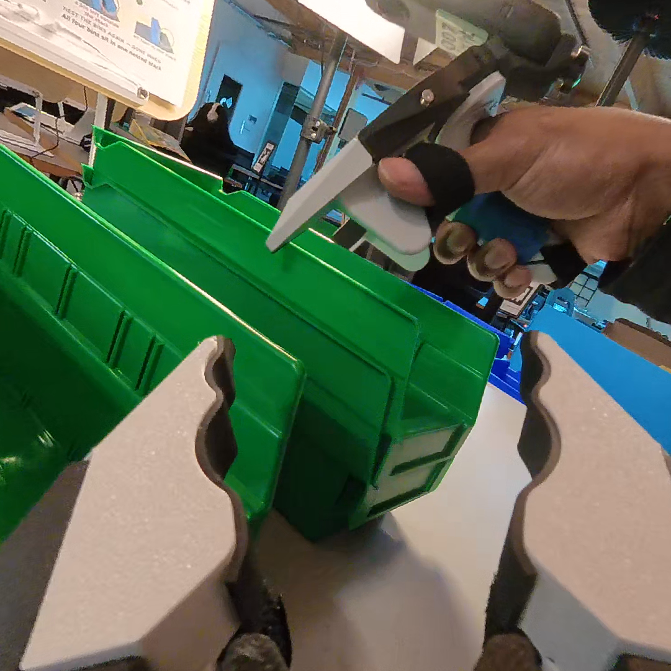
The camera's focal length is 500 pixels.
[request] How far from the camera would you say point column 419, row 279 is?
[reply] 2314 mm.
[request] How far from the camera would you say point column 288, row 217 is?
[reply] 242 mm.
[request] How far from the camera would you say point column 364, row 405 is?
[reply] 214 mm.
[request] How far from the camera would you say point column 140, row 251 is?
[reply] 227 mm.
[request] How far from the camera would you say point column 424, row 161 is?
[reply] 241 mm.
